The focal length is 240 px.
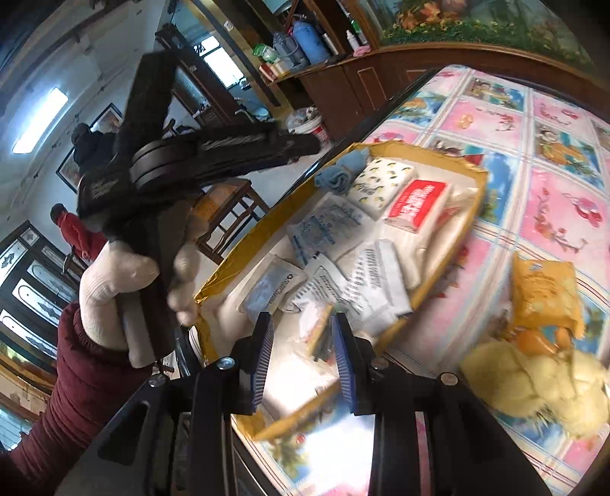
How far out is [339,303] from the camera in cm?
19.1

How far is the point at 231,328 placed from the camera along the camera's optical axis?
24.8 centimetres

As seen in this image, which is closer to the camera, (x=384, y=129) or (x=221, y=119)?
(x=384, y=129)

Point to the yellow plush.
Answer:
(534, 382)

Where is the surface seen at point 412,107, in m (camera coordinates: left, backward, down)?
(-0.188, -0.309, -0.258)

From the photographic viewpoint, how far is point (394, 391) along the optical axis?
6.3 cm

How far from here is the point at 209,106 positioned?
298.9cm

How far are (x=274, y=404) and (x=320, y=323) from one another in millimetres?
85

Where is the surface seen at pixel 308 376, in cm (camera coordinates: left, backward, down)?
(-0.5, -17.8, 9.8)

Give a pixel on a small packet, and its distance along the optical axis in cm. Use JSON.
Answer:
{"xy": [318, 332], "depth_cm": 17.5}

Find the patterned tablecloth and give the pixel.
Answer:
(553,214)

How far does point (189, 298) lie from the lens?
0.473 ft

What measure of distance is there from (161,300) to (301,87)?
2.085 metres

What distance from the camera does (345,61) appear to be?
97.9 cm

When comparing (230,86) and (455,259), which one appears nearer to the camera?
(455,259)

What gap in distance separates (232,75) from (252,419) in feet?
17.029

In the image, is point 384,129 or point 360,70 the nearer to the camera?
point 384,129

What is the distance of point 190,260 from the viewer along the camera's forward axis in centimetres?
13.9

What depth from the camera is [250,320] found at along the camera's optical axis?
0.786 feet

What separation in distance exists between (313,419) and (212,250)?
111.3cm
